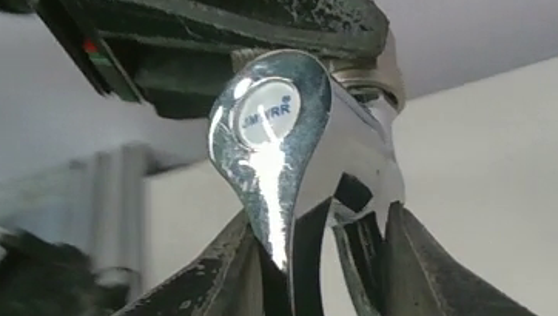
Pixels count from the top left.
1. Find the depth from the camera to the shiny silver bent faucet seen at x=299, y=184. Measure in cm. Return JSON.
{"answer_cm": 12.1}
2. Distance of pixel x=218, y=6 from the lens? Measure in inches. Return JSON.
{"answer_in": 6.9}
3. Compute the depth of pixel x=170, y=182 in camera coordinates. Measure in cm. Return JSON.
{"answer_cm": 70.0}
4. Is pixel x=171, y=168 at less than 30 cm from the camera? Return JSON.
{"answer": false}
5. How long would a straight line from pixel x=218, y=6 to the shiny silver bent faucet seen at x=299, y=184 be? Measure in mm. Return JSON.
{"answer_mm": 74}
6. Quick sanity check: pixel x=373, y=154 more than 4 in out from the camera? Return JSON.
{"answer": true}
